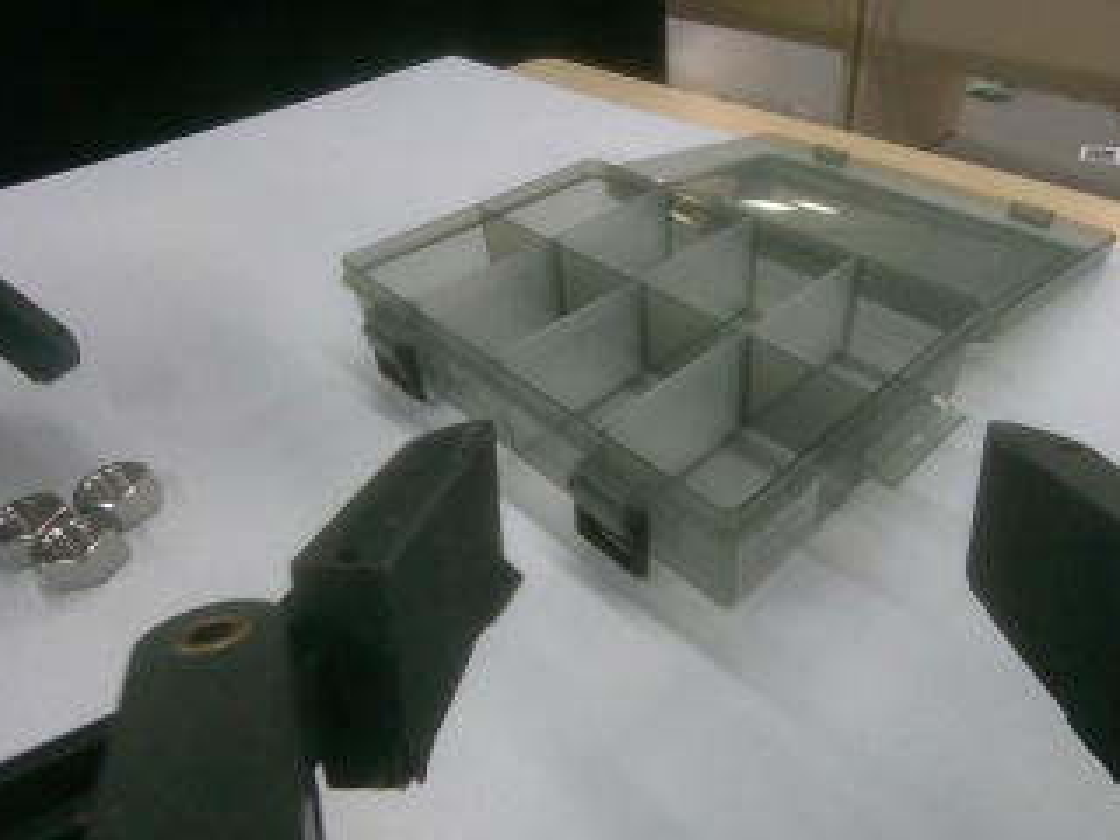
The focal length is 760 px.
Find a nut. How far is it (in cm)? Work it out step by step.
Location: (117, 491)
Endpoints: (101, 471), (136, 523)
Size in pixels = √((136 - 101)² + (523 - 471)²) = 63 px
Actual size ≈ 2.0 cm
Depth = focal length · actual size / size in pixels = 760 · 2.0 / 63 = 24.1 cm
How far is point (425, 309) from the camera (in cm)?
26.1
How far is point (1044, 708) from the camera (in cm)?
18.6
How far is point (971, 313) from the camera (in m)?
0.25
